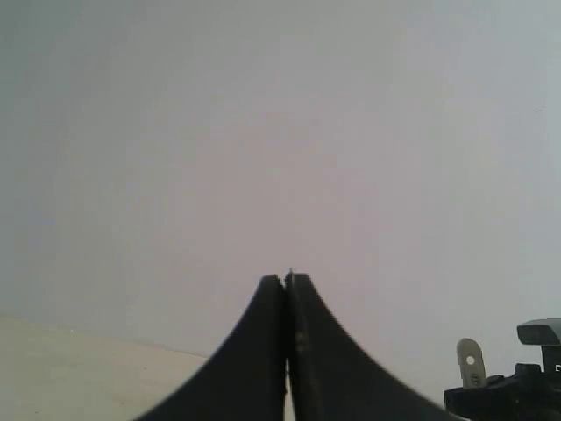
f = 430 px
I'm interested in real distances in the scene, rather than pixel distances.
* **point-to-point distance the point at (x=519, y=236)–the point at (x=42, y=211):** 60.8 centimetres
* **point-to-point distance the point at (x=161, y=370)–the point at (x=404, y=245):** 34.2 centimetres
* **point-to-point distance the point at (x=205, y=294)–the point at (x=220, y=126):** 21.8 centimetres
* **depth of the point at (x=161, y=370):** 54.6 centimetres
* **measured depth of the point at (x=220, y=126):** 53.9 centimetres
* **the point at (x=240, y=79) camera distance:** 53.2 centimetres
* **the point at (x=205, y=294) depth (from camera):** 56.6 centimetres
